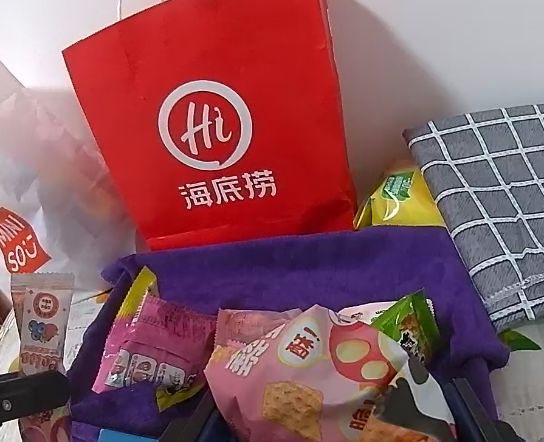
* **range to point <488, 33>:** 326 millimeters.
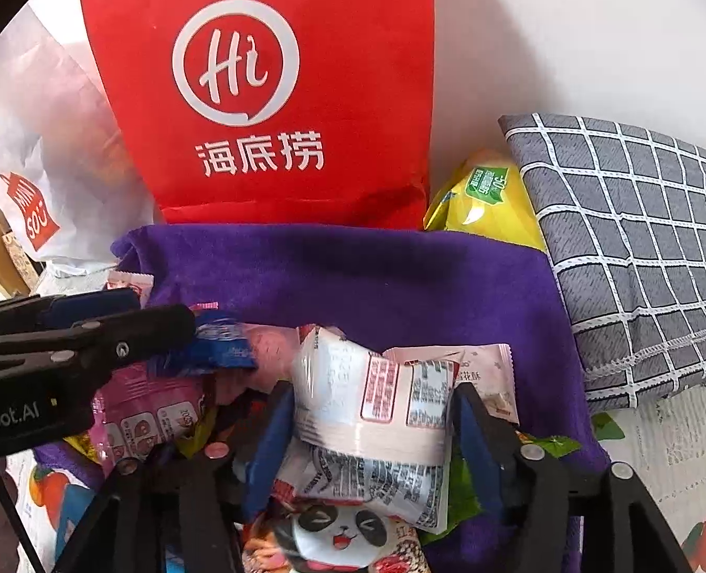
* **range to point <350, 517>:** 92 millimeters.
